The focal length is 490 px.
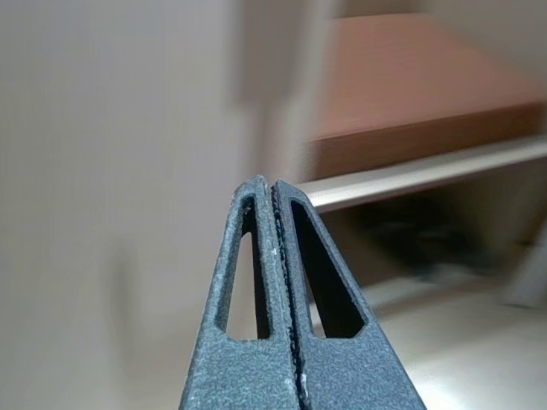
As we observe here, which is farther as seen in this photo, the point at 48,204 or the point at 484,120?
the point at 484,120

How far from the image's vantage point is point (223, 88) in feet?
1.513

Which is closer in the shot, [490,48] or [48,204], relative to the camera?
[48,204]

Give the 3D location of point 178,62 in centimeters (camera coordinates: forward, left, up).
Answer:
(42.3, 8.5, 12.5)

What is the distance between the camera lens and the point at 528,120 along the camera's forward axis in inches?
38.70

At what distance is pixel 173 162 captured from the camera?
48.5cm

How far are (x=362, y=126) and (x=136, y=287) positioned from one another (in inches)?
17.80

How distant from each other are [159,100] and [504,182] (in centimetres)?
93.9

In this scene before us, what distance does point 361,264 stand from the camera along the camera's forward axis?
1198 millimetres

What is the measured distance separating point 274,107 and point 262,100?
19 millimetres

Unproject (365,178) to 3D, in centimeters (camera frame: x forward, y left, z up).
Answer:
(85.3, -15.3, 4.4)

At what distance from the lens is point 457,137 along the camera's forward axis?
0.921 m

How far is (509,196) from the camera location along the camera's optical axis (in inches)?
44.80

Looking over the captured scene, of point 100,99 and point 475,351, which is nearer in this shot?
point 100,99

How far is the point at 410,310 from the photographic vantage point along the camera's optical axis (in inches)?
46.60

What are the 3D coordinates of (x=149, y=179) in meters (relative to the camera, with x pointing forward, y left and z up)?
(0.483, 0.128, 0.026)

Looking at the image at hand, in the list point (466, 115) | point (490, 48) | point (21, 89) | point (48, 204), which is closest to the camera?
point (21, 89)

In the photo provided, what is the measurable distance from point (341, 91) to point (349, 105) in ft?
0.157

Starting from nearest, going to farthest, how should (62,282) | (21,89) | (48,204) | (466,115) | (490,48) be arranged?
(21,89)
(48,204)
(62,282)
(466,115)
(490,48)

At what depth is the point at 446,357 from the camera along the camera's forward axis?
110.8 centimetres

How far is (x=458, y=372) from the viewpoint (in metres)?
1.085

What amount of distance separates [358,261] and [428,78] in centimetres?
45.8

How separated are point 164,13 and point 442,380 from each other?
0.969 metres
